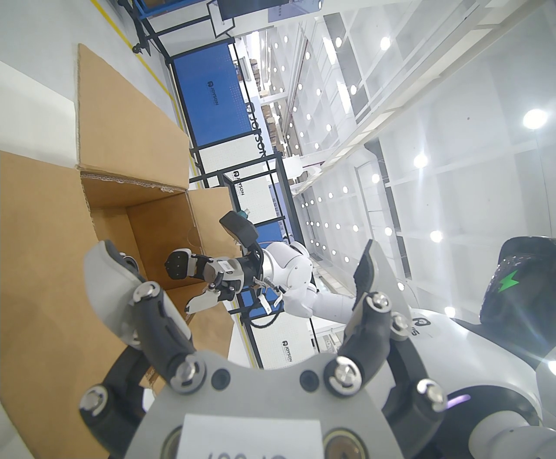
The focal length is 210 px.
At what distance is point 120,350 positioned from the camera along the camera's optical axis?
0.180m

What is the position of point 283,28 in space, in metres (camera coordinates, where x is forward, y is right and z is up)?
(4.805, 0.446, 4.988)

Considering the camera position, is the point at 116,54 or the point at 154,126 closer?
the point at 154,126

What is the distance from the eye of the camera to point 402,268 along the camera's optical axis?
5.308 metres

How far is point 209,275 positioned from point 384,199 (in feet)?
19.588

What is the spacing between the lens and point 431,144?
13.338 ft

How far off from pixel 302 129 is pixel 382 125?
2.338 m

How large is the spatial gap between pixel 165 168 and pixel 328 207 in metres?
6.908

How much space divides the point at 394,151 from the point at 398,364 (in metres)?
5.946

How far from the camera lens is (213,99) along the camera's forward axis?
3025mm

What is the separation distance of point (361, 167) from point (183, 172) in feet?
20.299

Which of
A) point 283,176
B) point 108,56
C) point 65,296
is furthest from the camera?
point 108,56

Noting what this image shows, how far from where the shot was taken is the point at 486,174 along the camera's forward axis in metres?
3.558

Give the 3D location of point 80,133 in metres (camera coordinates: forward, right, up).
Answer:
(0.180, -0.170, 0.092)

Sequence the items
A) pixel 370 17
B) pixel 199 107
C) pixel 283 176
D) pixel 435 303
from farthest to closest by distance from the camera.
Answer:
pixel 435 303, pixel 370 17, pixel 199 107, pixel 283 176

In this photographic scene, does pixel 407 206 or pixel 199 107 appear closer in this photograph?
pixel 199 107

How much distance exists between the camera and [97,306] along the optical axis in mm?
69

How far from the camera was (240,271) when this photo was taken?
0.371 m

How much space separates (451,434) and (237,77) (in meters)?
3.860

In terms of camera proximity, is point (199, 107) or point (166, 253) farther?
point (199, 107)

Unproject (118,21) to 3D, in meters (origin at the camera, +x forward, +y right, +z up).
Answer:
(1.866, -1.484, 2.132)

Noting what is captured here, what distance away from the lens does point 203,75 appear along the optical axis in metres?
2.982

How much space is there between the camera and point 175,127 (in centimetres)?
38.6
